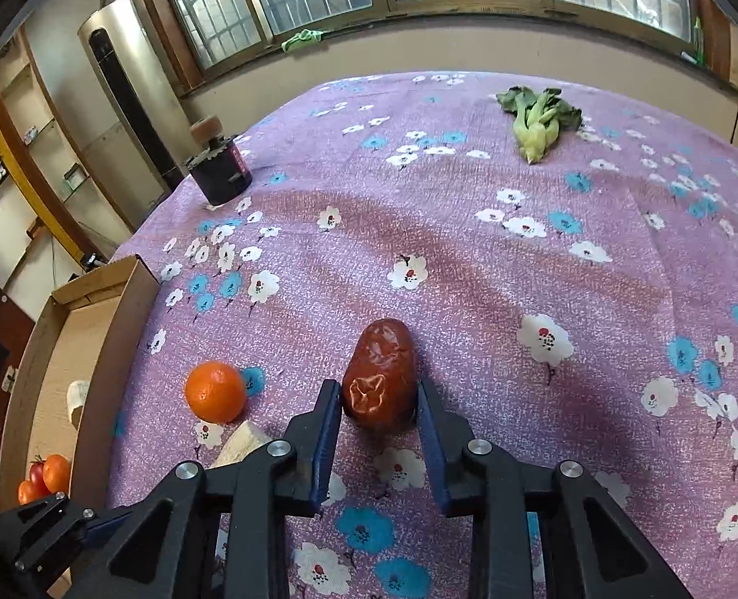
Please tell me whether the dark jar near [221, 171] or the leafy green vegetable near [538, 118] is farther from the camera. Probably the dark jar.
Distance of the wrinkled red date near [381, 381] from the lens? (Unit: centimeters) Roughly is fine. The depth is 11 centimeters.
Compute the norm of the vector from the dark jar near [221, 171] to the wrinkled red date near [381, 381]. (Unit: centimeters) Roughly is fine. Estimated: 28 centimeters.
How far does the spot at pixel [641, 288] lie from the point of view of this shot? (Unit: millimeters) Approximately 121 millimeters.
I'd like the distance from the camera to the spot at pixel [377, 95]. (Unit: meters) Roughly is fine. About 0.40 meters.
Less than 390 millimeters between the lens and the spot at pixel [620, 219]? yep
